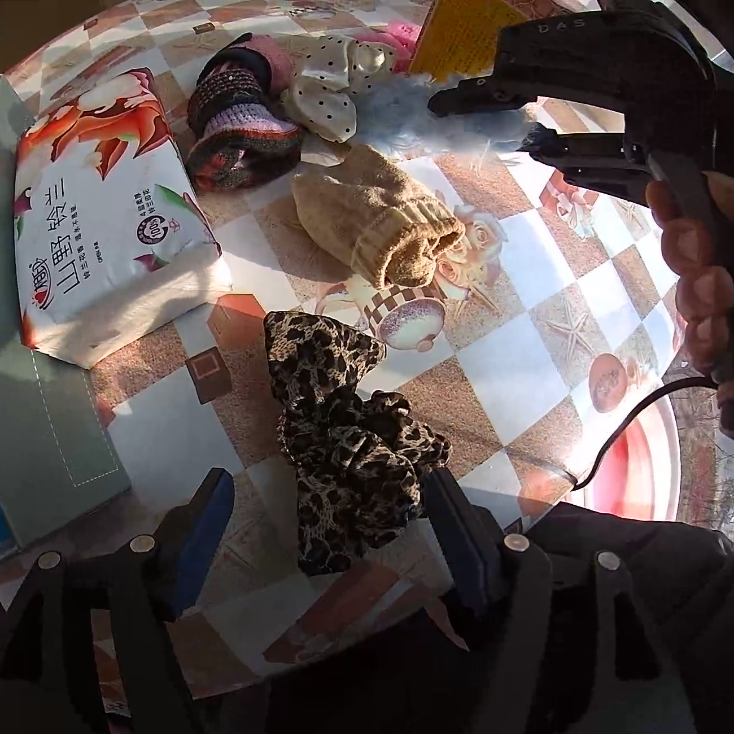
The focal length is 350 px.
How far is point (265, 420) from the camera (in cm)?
17.6
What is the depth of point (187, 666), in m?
0.151
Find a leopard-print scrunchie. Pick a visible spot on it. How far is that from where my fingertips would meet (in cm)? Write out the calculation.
Where the fingertips would meet: pixel (328, 476), depth ≈ 13.1 cm
Leopard-print scrunchie: pixel (360, 457), depth ≈ 13.6 cm
Forward = object depth - fingertip depth = 13.6 - 13.1 = 0.5 cm
Right of the fingertips ≈ 1.3 cm
Down from the fingertips ≈ -0.6 cm
Distance = √(forward² + right² + down²) = √(0.5² + 1.3² + (-0.6)²) = 1.5 cm
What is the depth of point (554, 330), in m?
0.199
